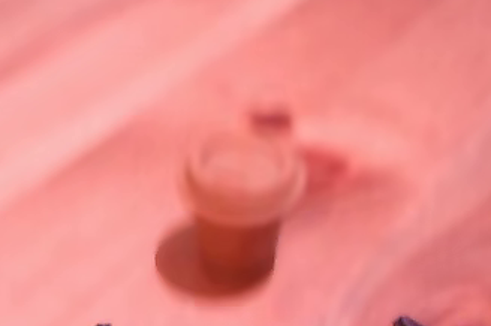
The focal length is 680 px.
**Question:** Estimate the small brown tapered coffee capsule at <243, 180>'s real width, not how big it looks in the image.
**Answer:** 2.3 cm.

**Question:** longest dimension the small brown tapered coffee capsule at <243, 180>
A. 8.7 cm
B. 3.9 cm
C. 5.8 cm
**Answer:** B

